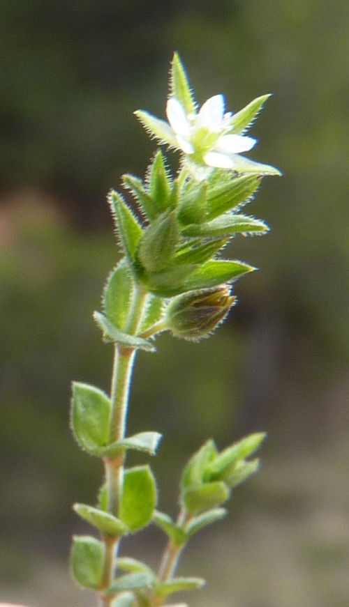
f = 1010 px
Prompt: how about the green sepal @ <227, 226>, is it farther than 2 cm from the camera
Response: Yes.

Prompt: What is the depth value of the terminal flower @ <206, 129> (cm)? Tell me briefly.
Response: Looking through the camera, the terminal flower @ <206, 129> is about 4.5 cm away.

Prompt: Estimate how far from the lens the plant stem @ <119, 433> is. In cm, please. Tell me briefly.
Response: The camera is separated from the plant stem @ <119, 433> by 4.7 cm.

Prompt: So how far is the terminal flower @ <206, 129> from the plant stem @ <119, 433> (cm)? Tell me briefly.
Response: The distance from the terminal flower @ <206, 129> to the plant stem @ <119, 433> is 1.5 cm.

Prompt: how far away is the white flower @ <207, 133> from the camera in this shot
In cm, please. Tell me briefly.
Response: Looking through the camera, the white flower @ <207, 133> is about 4.5 cm away.

Prompt: how far away is the white flower @ <207, 133> from the leaf pair @ <100, 425>
In cm, please. Tell me briefly.
Response: As the crow flies, the leaf pair @ <100, 425> to the white flower @ <207, 133> is 1.5 cm.

